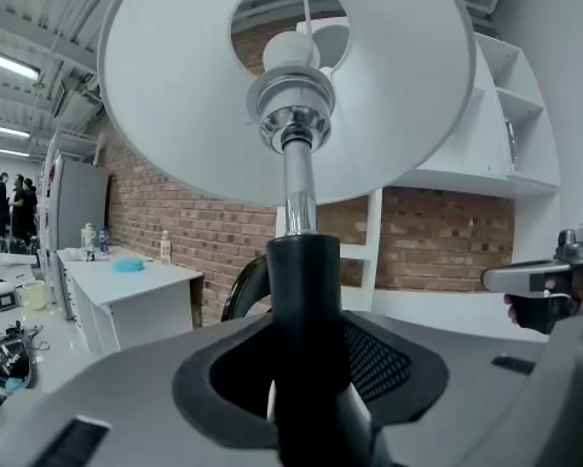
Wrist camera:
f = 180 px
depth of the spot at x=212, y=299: 102.2 centimetres.
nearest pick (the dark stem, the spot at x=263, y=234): The dark stem.
